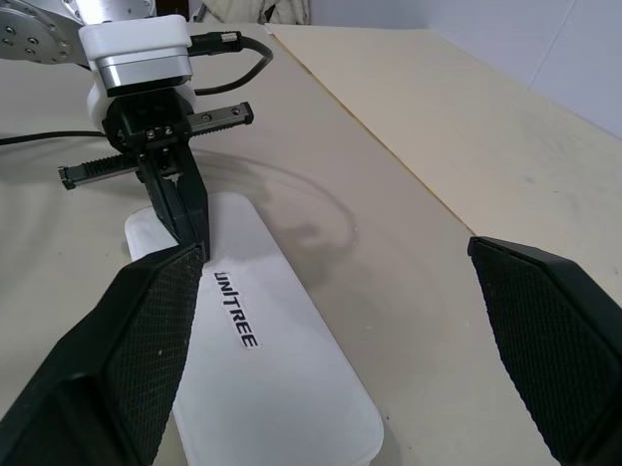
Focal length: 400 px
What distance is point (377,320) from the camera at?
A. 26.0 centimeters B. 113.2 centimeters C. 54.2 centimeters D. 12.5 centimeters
A.
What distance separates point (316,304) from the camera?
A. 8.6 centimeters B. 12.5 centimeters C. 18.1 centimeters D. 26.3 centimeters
D.
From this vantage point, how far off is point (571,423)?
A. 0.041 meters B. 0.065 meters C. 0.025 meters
B.
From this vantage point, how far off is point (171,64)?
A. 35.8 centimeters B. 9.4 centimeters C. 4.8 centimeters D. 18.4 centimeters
D.
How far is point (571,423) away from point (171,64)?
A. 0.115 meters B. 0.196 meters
B.
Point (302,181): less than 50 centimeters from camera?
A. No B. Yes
B.
